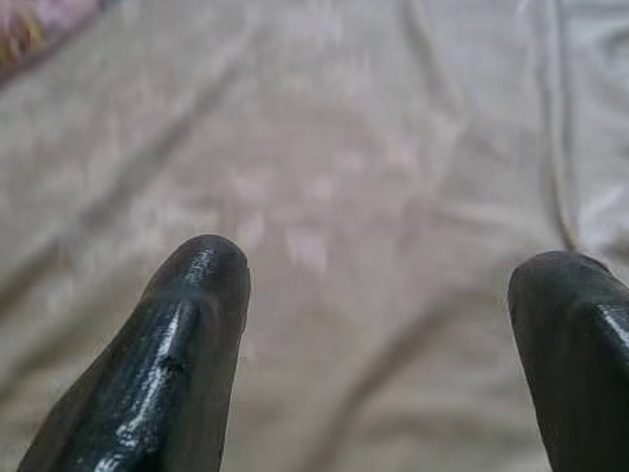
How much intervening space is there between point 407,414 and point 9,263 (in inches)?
11.41

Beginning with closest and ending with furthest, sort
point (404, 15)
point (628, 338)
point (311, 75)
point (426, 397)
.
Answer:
point (628, 338)
point (426, 397)
point (311, 75)
point (404, 15)

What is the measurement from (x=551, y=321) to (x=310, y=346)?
26.5cm

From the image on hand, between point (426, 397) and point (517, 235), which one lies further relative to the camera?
point (517, 235)

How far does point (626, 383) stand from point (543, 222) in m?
0.354

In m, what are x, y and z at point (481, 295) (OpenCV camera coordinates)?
(0.106, 0.038, 0.353)

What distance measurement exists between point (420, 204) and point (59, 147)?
0.307 m

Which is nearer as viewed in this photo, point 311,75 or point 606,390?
point 606,390

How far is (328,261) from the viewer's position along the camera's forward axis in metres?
0.384

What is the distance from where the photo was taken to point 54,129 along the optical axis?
0.504 m

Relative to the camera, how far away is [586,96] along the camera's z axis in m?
0.496

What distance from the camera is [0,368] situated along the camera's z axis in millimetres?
343

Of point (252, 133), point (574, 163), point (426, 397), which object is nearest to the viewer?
point (426, 397)

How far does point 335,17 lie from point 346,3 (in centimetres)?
3.1

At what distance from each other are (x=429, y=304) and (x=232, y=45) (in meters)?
0.367

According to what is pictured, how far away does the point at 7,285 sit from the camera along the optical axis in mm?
385

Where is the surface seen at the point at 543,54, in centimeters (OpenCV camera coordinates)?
(22.5, -17.8, 54.3)

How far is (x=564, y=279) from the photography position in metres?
0.085

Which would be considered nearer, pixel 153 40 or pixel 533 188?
pixel 533 188

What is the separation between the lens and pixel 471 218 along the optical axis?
39.8 cm

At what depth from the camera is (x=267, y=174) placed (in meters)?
0.449

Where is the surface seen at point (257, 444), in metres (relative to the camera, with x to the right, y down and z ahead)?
(-0.030, 0.113, 0.303)

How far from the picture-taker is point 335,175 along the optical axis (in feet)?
1.454
